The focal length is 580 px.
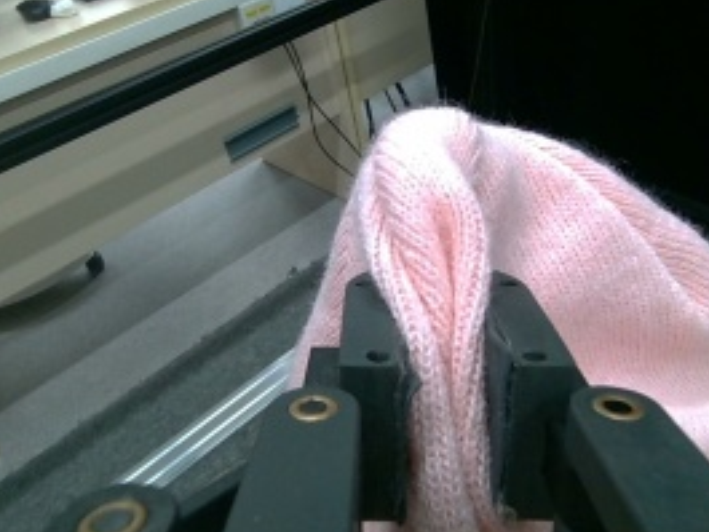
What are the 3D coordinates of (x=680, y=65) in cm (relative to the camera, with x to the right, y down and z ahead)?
(67.9, -41.7, 118.8)

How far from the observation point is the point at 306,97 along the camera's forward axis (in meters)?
1.46

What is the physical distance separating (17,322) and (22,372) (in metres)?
0.22

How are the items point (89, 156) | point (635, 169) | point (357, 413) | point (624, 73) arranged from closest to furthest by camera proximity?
1. point (357, 413)
2. point (89, 156)
3. point (624, 73)
4. point (635, 169)

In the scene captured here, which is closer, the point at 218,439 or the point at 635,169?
the point at 218,439

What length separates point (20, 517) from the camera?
3.739 feet

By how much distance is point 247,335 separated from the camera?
1412 mm

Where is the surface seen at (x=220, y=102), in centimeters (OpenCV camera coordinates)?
(-29.8, -36.5, 131.6)

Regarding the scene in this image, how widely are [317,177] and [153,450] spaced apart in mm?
960

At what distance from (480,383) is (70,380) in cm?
151.8

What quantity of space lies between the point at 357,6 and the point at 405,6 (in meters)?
0.55

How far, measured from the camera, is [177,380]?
1.34 metres

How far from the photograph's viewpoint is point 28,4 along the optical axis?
1.18 metres

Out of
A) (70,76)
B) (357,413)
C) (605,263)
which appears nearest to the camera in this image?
(357,413)

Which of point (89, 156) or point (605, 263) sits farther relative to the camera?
point (89, 156)

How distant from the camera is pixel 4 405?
138.7 cm

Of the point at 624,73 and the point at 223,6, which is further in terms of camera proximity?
the point at 624,73

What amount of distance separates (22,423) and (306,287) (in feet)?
2.39

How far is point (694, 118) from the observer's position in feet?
4.04

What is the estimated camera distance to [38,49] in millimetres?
1038

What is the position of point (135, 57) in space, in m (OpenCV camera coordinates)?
(-0.422, -0.402, 1.136)

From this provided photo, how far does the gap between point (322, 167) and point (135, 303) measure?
0.67m

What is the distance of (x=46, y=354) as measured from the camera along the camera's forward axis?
1.50 metres
